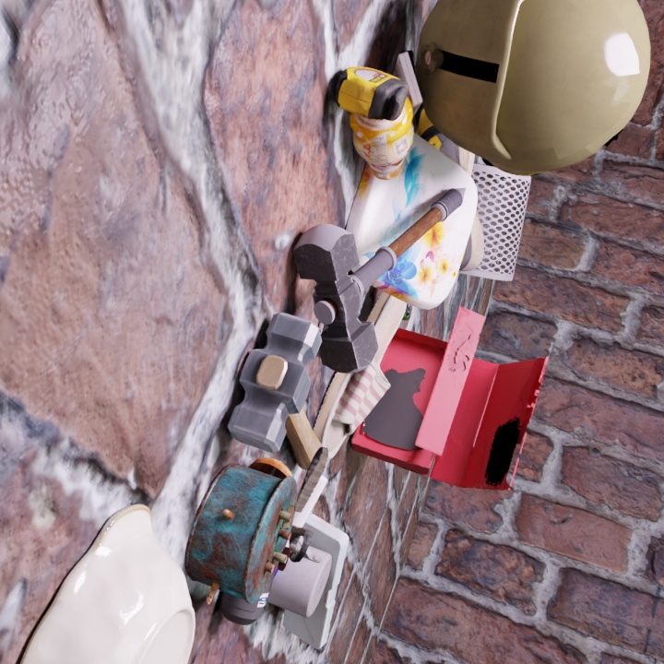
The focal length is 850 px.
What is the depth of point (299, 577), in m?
0.988
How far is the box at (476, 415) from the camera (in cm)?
128.6
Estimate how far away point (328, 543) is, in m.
1.091
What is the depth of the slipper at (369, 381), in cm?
111.7
